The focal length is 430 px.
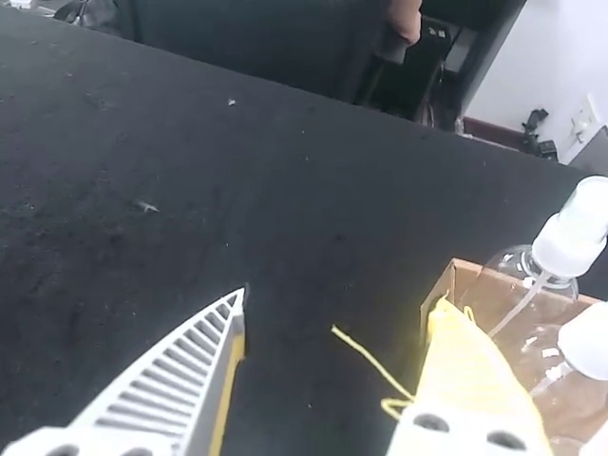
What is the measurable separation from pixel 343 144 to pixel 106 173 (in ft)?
0.633

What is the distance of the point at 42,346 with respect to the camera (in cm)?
22.7

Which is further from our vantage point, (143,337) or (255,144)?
(255,144)

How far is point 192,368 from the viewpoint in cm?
8.3

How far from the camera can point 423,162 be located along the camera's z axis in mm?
380

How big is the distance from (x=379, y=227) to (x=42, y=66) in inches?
12.74

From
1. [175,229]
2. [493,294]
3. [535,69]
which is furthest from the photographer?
[535,69]

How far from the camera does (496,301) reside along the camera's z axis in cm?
21.4

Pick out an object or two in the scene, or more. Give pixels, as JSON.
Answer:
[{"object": "box", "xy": [451, 279]}]

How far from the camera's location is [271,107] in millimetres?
396

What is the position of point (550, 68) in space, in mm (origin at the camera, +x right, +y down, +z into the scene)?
(1034, -616, 1741)

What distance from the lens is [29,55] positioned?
1.274 feet

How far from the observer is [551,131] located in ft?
6.015

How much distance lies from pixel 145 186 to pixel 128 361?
0.420ft

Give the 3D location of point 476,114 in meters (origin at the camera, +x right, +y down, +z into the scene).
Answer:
(0.853, -0.502, 2.019)

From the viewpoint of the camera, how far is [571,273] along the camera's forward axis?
18.0cm

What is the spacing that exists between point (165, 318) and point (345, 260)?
0.402 feet
